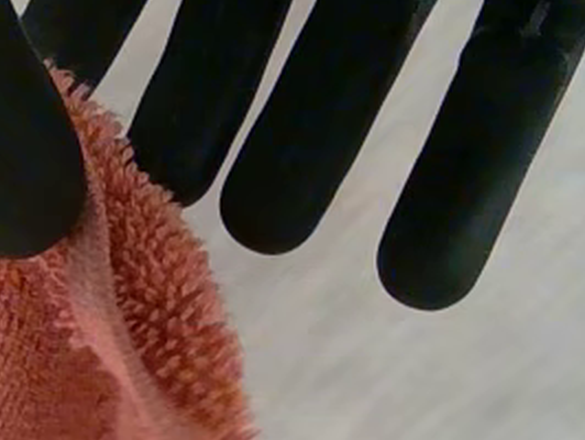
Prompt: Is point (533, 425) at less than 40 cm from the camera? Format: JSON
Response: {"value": false}

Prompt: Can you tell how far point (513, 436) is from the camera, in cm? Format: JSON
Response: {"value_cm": 53.8}

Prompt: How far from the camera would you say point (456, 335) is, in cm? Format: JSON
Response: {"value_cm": 55.4}

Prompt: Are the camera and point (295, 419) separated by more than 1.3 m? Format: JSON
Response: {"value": false}

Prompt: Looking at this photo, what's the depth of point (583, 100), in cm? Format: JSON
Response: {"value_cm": 56.7}

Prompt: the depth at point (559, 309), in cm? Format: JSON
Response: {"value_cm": 54.8}

